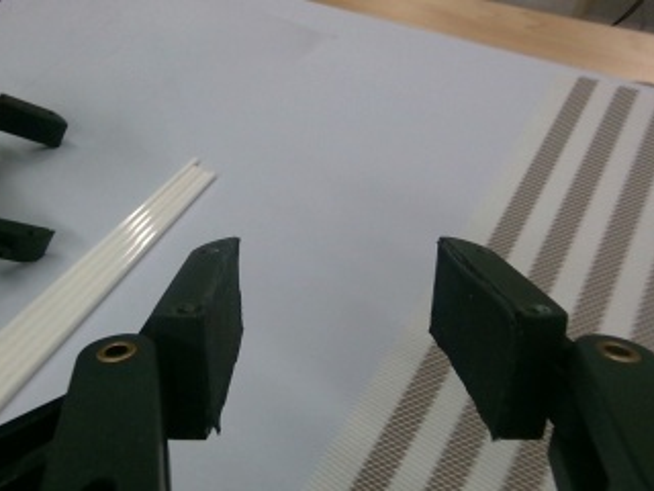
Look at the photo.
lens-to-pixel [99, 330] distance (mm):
209
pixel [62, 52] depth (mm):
360
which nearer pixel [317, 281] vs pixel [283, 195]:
pixel [317, 281]
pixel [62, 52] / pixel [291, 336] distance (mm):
331
